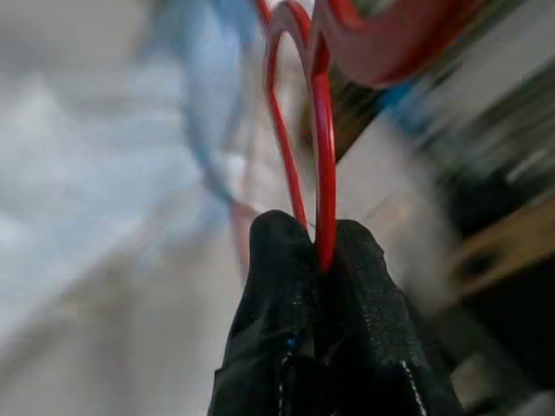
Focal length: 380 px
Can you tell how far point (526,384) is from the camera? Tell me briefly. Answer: Around 0.815 metres.
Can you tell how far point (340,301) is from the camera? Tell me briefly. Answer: Around 0.066 metres.
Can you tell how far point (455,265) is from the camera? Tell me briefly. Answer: Around 0.833 metres.
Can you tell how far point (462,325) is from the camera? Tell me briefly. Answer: Around 0.811 metres.
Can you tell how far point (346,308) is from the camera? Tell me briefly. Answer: Around 0.064 metres.
